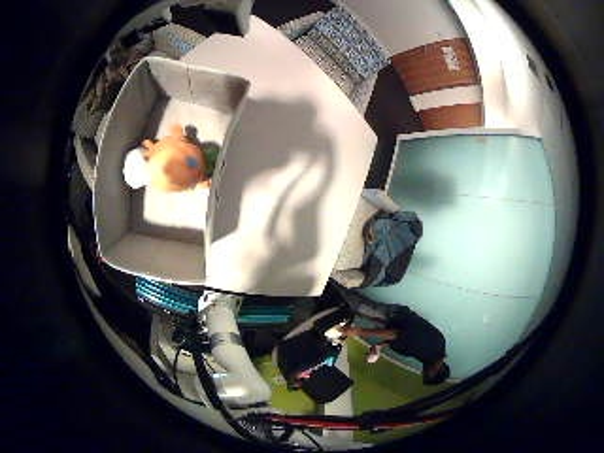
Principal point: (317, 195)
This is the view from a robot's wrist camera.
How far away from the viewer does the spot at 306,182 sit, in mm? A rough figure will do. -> 448 millimeters.
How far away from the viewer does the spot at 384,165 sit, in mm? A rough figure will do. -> 2394 millimeters.
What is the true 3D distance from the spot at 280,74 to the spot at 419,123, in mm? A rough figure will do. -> 5652 millimeters.
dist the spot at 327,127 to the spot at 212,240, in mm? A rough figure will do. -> 497 millimeters.
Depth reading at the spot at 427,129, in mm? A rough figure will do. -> 4014 millimeters.
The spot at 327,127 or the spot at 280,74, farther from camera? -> The spot at 327,127.
